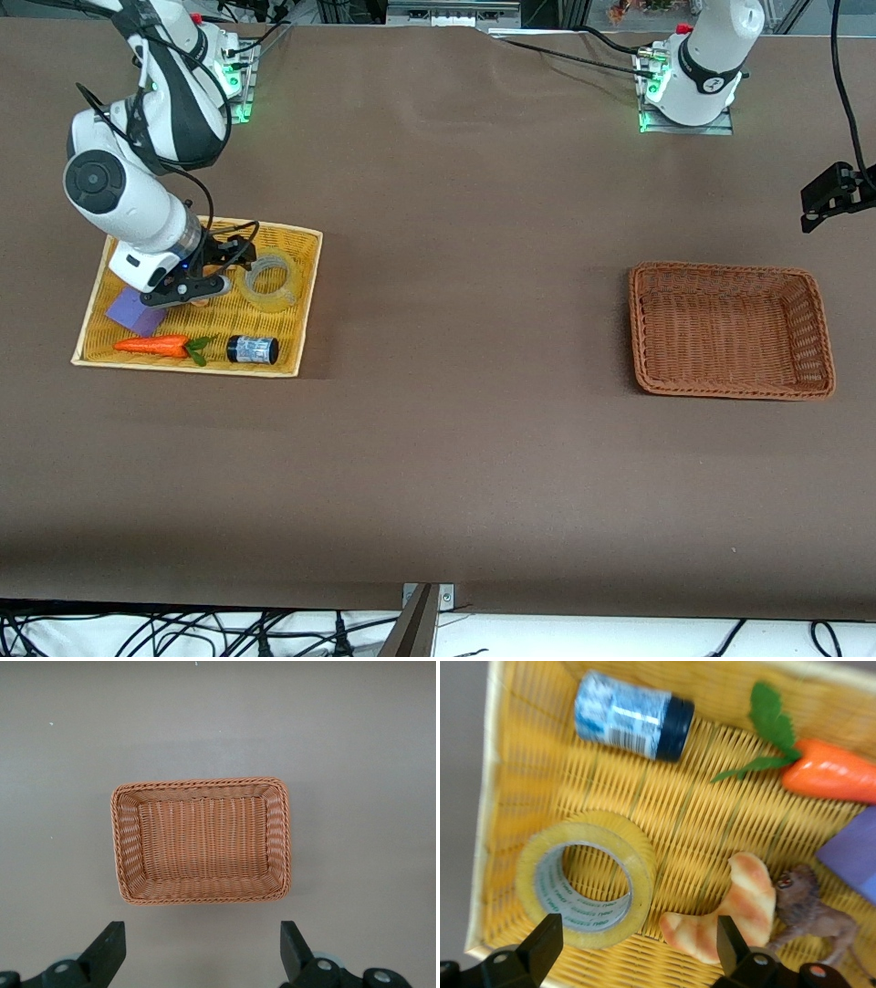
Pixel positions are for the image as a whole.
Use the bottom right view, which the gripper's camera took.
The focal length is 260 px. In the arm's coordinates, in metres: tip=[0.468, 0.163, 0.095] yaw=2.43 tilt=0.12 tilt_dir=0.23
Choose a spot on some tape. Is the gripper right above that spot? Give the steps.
Tape: pixel (584, 878)
Spot straight below the gripper: (649, 889)
Gap right in the image ≈ -0.072 m
Gap up in the image ≈ -0.016 m, after correcting for the viewing angle (in raw pixels, the point is above the landing spot)
Image right, in the arm's axes = (cos(yaw), sin(yaw)) = (cos(2.43), sin(2.43)) = (-0.757, 0.653)
Image up, in the arm's axes = (-sin(yaw), cos(yaw)) = (-0.653, -0.757)
Move = gap right × image right + gap up × image up = -0.072 × (-0.757, 0.653) + (-0.016) × (-0.653, -0.757) = (0.065, -0.035) m
Goal = tip + move = (0.468, 0.163) + (0.065, -0.035) = (0.533, 0.128) m
Distance to move = √(0.065² + (-0.035)²) = 0.074 m
Lined up (within 0.02 m)? 0.074 ≥ 0.02, so no
